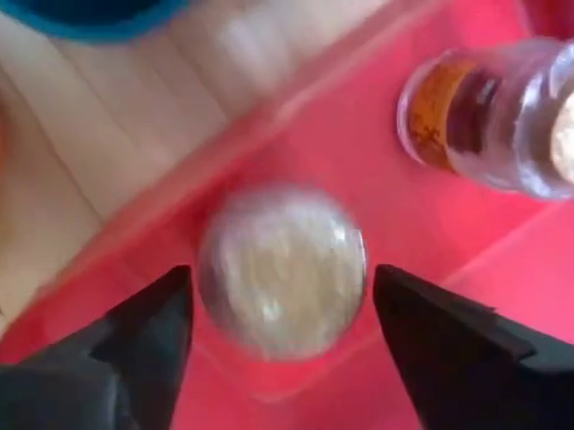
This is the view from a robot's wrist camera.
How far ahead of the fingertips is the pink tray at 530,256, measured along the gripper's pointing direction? around 2.1 inches
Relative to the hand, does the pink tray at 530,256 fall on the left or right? right
